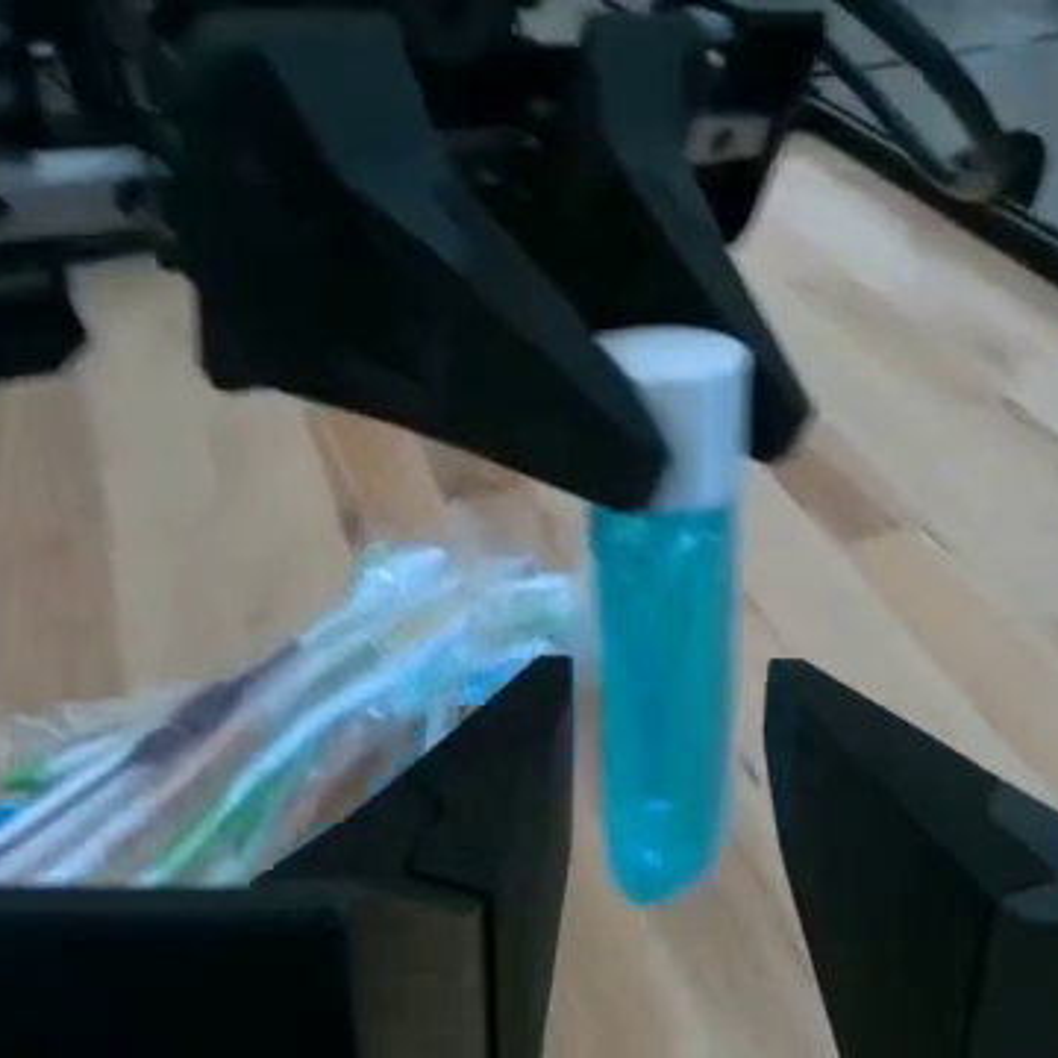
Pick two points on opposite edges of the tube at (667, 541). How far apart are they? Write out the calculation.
True span ≈ 9.4 cm
Edges: (651, 904), (677, 326)
Apparent span = √((677 − 651)² + (904 − 326)²) = 579 px
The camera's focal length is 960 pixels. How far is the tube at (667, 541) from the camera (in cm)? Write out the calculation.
Depth = focal length × true span / apparent span = 960 × 9.4 / 579 = 15.6 cm
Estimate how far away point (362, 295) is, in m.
0.146
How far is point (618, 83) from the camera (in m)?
0.157
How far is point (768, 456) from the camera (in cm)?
13.8
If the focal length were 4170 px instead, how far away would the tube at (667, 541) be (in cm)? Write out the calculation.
Depth = focal length × true span / apparent span = 4170 × 9.4 / 579 = 67.7 cm
